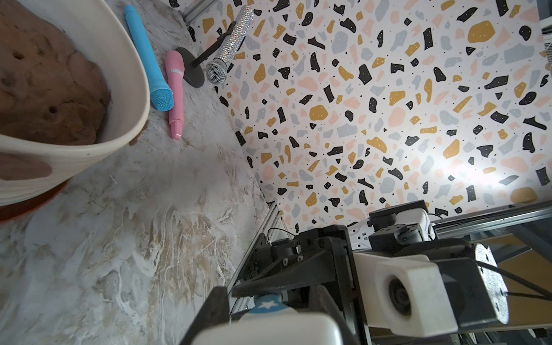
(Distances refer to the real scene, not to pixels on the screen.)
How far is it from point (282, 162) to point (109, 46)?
0.679 m

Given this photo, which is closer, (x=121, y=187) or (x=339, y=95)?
(x=121, y=187)

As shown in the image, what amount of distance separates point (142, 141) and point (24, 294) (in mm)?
270

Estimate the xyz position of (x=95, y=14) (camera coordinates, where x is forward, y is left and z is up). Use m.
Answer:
(0.233, 0.200, 0.163)

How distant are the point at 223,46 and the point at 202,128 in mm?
210

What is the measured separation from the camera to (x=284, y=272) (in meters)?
0.160

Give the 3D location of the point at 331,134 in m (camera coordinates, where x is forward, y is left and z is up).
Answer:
(0.814, -0.208, 0.131)

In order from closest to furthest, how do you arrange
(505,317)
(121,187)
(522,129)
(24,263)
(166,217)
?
(505,317) < (24,263) < (121,187) < (166,217) < (522,129)

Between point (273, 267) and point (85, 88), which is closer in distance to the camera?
point (273, 267)

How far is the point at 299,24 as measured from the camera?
0.730 metres

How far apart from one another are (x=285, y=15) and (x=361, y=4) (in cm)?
24.1

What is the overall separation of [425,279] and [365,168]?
2.500ft

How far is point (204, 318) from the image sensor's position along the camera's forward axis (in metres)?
0.068

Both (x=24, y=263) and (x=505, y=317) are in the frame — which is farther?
(x=24, y=263)

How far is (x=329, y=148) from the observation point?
83.0 cm

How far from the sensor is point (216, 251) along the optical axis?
504 mm

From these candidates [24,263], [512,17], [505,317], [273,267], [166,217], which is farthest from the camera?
[512,17]

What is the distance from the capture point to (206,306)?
7.3cm

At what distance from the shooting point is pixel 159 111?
19.28 inches

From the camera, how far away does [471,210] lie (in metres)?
0.799

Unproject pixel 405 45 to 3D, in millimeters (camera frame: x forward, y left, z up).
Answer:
(693, -406, 373)

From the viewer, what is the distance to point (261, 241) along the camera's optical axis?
688mm

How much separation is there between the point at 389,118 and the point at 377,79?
0.133 metres
